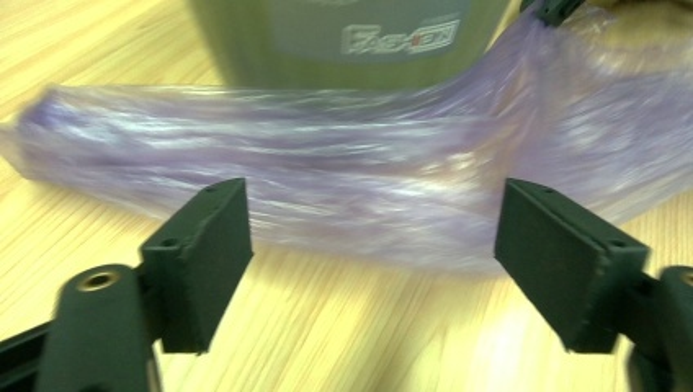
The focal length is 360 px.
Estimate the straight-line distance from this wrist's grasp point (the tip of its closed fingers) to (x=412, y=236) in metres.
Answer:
0.060

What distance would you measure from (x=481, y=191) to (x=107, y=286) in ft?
0.512

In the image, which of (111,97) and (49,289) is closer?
(49,289)

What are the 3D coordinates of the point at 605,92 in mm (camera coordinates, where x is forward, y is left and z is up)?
(201, -149, 59)

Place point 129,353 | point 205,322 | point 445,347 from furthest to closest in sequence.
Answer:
point 445,347 → point 205,322 → point 129,353

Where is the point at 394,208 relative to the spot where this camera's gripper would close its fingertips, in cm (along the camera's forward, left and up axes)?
(5.9, -1.3, 0.0)

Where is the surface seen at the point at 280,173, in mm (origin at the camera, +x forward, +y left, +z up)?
(178, 32, 11)

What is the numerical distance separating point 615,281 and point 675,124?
18.0cm

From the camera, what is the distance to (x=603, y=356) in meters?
0.145

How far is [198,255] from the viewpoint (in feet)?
0.230

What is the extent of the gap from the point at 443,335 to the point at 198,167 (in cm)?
14.0

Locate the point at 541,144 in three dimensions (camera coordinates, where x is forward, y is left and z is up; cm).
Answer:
(18.4, -10.3, 2.7)

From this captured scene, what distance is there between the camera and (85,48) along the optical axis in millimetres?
265

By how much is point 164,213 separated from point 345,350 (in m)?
0.108

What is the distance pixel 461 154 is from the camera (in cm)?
18.3

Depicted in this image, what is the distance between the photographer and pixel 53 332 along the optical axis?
0.053 meters

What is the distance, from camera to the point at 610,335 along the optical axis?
0.070 meters

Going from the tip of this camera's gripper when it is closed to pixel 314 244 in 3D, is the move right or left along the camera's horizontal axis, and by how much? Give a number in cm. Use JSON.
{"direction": "left", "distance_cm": 2.5}

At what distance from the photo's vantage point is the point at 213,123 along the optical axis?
0.183m

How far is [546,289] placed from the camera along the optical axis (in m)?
0.081

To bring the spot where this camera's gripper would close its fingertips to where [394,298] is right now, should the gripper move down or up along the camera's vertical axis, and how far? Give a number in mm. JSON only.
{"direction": "down", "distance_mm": 39}

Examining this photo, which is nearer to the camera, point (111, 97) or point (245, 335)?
point (245, 335)

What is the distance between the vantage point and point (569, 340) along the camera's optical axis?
0.074 metres

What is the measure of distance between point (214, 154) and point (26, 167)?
0.339 feet

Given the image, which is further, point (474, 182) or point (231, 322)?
point (474, 182)

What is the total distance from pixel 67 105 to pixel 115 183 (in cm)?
5.4

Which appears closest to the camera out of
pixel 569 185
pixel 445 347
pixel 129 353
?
pixel 129 353
